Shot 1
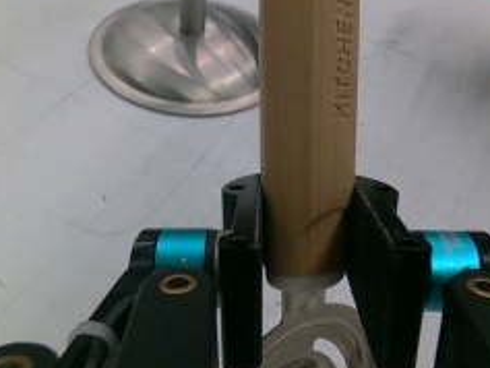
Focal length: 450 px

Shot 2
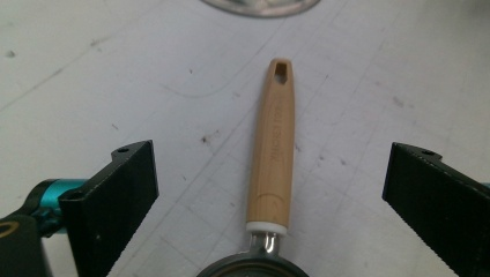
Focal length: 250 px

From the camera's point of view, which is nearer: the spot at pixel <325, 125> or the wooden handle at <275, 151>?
the wooden handle at <275, 151>

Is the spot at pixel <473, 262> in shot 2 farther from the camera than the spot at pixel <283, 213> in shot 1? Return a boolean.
false

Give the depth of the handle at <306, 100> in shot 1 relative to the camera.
approx. 3.6 inches

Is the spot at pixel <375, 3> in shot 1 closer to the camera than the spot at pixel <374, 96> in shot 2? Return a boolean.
false

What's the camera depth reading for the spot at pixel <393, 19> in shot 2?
approx. 9.4 inches

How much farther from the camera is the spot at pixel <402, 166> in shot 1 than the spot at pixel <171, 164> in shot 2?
5.8 inches

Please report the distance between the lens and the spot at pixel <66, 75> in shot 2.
approx. 6.7 inches

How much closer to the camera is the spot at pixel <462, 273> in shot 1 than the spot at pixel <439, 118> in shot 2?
4.4 inches

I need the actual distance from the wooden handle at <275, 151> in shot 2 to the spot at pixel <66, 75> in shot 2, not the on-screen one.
approx. 6.0 inches

